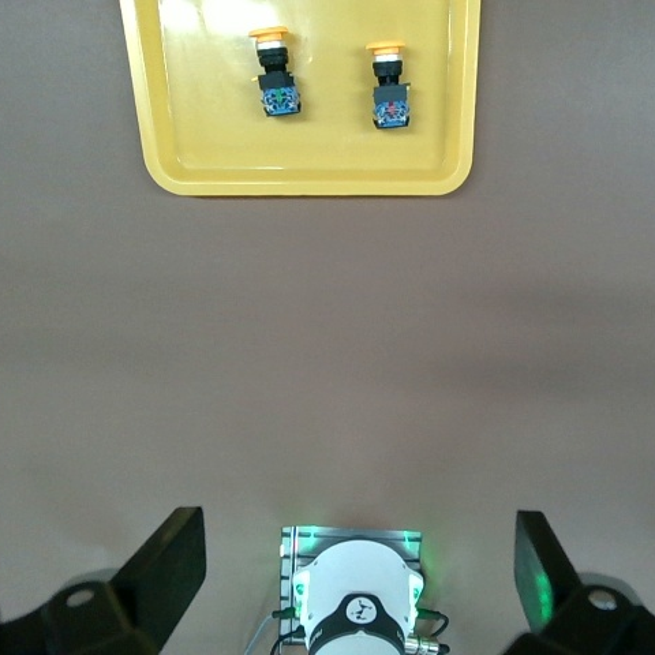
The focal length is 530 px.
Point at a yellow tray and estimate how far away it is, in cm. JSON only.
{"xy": [210, 142], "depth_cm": 55.3}
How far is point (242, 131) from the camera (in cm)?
55.1
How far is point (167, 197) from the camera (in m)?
0.568
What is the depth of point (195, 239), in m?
0.586
